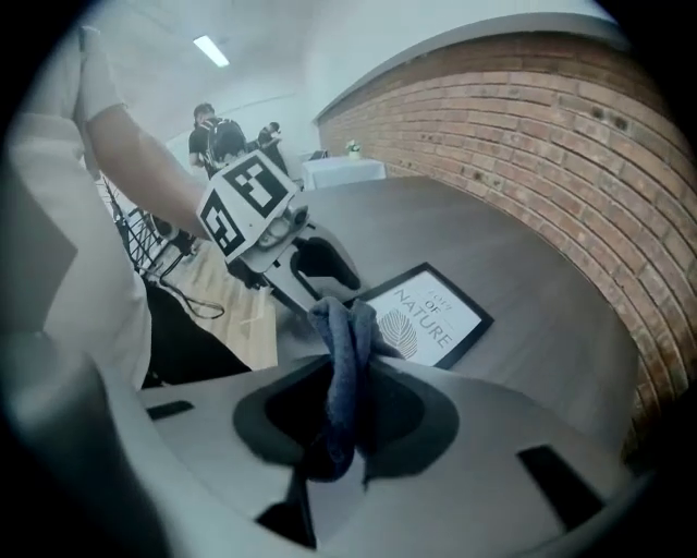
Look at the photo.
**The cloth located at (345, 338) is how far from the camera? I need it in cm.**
about 10.2 centimeters

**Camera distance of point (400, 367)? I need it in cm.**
about 8.5 centimeters

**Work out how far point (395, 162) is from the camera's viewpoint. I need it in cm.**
about 104.3 centimeters

